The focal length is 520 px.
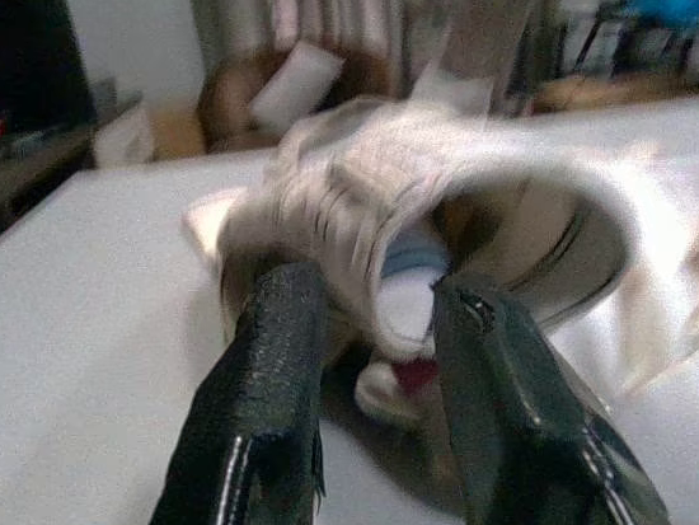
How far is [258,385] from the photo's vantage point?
6.2 cm

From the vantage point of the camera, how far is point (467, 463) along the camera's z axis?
7.5cm

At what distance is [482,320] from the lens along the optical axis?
0.078 meters

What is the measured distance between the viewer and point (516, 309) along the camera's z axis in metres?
0.081

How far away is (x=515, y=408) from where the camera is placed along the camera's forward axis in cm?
6.3

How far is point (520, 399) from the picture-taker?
0.208 feet

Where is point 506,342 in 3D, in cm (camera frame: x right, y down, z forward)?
(2.1, 1.1, 7.2)

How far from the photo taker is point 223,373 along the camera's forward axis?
0.213 feet

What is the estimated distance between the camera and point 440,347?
0.094m

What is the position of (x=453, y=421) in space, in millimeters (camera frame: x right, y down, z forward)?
(16, 25, 83)

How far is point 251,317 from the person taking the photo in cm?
7.4
